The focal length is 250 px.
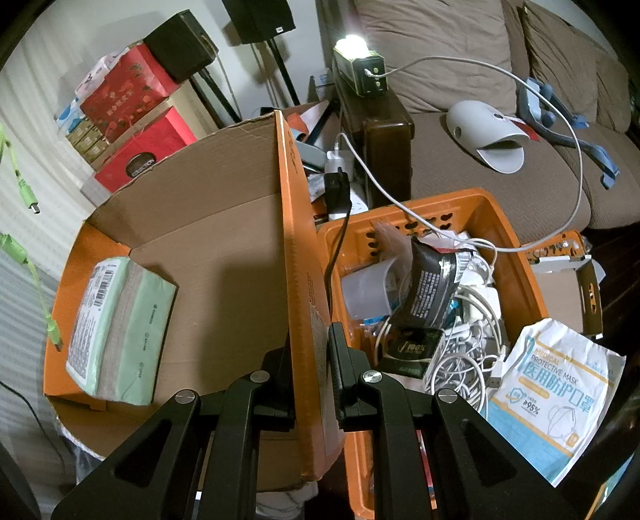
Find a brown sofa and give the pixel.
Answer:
(500,52)

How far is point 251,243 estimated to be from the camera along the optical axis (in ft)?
0.768

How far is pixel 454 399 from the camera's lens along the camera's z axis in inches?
2.48

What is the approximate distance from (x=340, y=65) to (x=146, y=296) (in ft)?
1.724

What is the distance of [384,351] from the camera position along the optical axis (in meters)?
0.270

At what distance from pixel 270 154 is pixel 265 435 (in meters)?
0.242

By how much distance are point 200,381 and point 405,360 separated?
0.188 m

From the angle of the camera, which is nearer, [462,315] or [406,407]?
[406,407]

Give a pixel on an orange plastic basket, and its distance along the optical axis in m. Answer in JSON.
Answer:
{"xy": [520, 256], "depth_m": 0.208}

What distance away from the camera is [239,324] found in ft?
0.641

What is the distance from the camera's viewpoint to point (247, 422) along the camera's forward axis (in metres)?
0.058

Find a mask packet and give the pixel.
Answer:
(556, 404)

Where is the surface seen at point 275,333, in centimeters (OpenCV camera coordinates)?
(-3.0, 5.2, 18.4)

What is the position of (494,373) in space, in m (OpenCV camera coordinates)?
(0.184, 0.110, 0.184)

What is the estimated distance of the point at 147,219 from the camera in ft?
0.856

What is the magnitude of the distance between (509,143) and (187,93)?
962 mm

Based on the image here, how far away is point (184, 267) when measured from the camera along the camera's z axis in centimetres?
24.6

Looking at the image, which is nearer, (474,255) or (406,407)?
(406,407)

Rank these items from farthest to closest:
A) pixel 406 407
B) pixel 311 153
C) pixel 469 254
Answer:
1. pixel 311 153
2. pixel 469 254
3. pixel 406 407

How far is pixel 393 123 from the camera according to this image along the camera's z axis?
303mm
